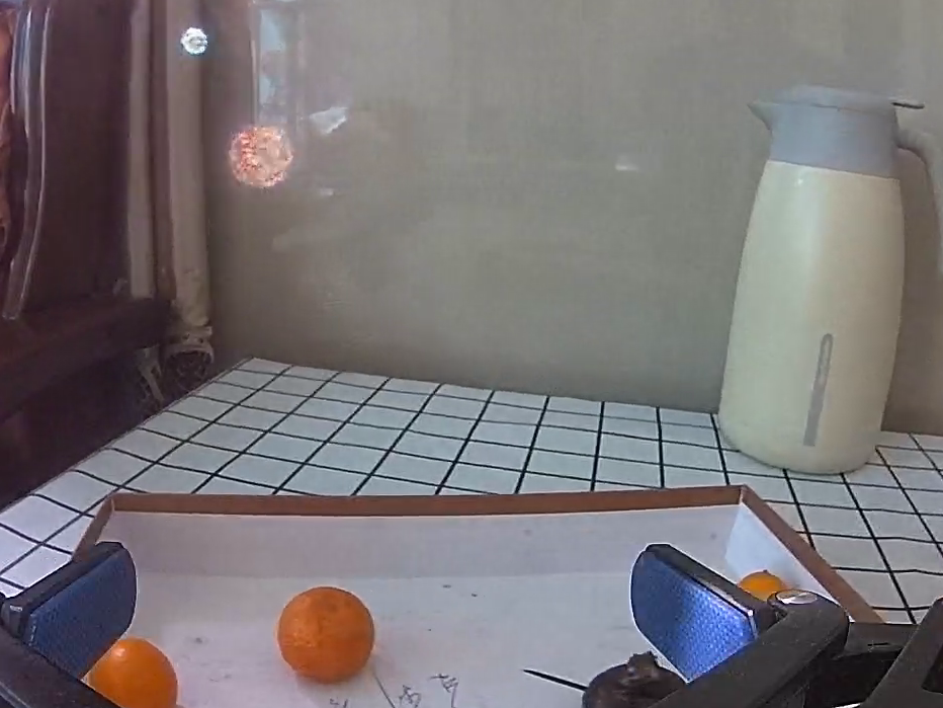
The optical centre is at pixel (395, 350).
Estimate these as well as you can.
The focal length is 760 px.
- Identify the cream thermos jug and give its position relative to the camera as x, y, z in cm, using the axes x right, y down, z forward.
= (29.4, -7.2, 44.7)
